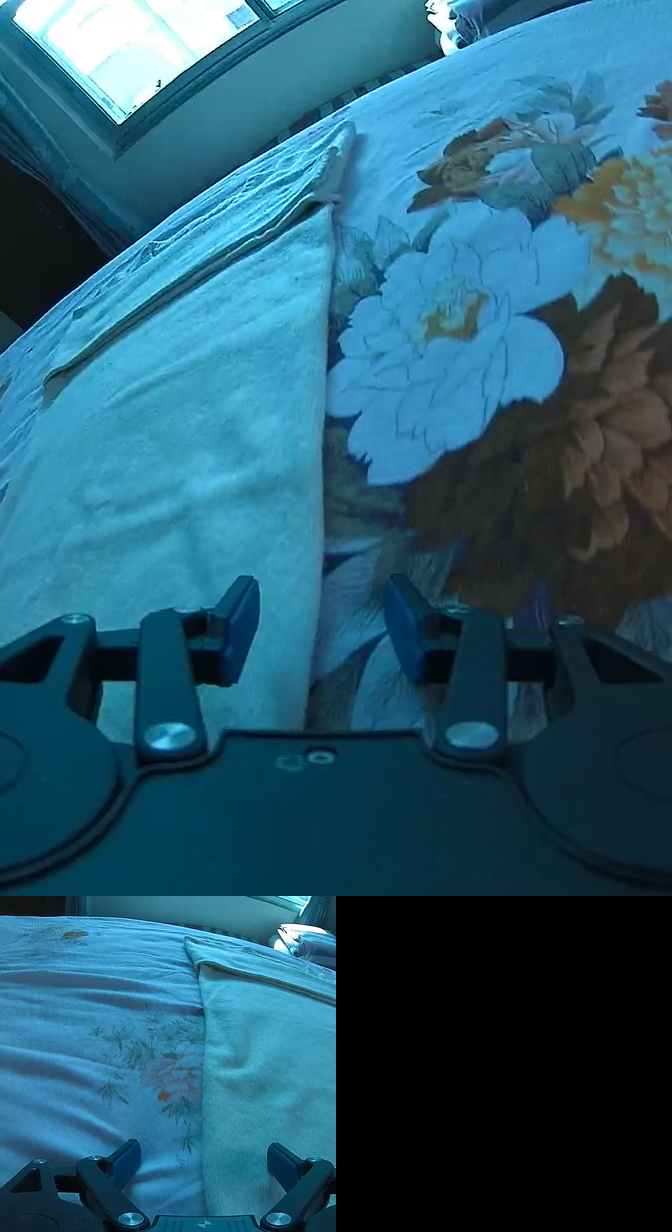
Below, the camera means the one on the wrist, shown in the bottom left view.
For this image, determine the depth of the spot at pixel (31, 1108). (Unit: inches) Return JSON.
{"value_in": 6.5}
In this picture, how far from the camera is the floral bedspread near (46, 1028)? (Unit: inches) Return JSON.
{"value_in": 9.5}
Say the depth of the pale cream knitted sweater near (299, 1069). (Unit: inches) Return JSON.
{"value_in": 9.6}
The spot at pixel (185, 896) is less than 26 inches from camera, true? Return JSON.
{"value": false}
